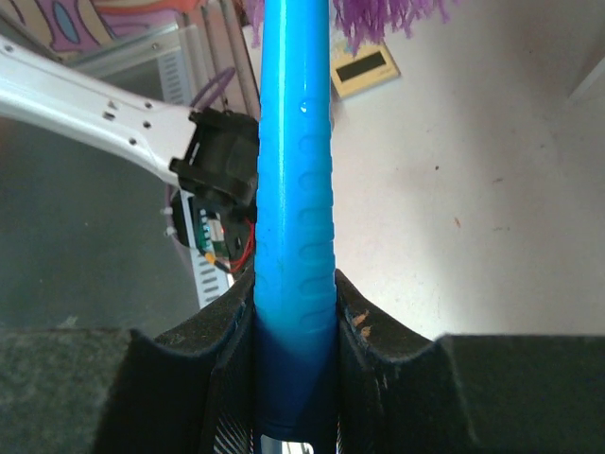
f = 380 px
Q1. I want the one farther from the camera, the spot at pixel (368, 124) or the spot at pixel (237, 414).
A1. The spot at pixel (368, 124).

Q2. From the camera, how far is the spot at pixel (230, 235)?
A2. 44.2 cm.

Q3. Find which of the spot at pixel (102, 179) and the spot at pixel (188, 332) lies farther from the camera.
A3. The spot at pixel (102, 179).

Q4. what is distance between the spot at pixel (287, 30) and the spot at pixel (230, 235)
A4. 36.5 cm.

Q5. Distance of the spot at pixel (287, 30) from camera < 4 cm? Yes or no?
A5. No.

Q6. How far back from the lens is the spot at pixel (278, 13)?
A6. 9.1 cm.

